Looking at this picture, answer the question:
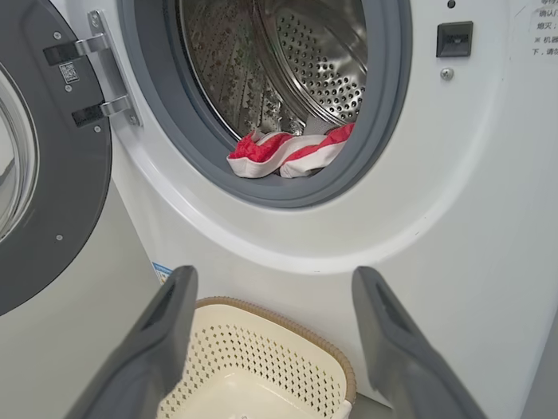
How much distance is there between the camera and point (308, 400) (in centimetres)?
49.9

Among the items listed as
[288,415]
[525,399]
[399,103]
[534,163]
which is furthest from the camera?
[288,415]

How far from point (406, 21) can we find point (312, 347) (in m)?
0.348

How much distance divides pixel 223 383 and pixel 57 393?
0.902 ft

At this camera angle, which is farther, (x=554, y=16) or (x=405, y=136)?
(x=405, y=136)

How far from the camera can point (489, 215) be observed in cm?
27.8

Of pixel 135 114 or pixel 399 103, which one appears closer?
pixel 399 103

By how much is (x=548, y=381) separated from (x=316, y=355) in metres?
0.296

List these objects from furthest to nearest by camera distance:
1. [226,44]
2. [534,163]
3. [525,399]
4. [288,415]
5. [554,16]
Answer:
[226,44] > [288,415] > [525,399] > [534,163] > [554,16]

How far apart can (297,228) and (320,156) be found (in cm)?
8.1

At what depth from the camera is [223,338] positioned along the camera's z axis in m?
0.562

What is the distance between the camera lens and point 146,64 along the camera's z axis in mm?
430

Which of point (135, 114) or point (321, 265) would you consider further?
point (135, 114)

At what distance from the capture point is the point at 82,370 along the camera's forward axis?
622 millimetres

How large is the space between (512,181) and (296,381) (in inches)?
14.59

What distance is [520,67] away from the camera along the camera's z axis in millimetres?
223

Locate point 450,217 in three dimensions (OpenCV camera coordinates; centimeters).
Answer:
(12.8, 0.6, 29.6)

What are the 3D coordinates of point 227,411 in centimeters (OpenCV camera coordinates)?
(-7.0, 27.4, 52.3)

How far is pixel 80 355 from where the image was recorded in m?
0.662

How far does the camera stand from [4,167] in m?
0.402

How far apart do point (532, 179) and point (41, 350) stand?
783 mm

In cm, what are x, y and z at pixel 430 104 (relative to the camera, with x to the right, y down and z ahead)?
(10.6, -7.3, 27.8)

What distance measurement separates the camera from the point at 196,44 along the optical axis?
0.489 m
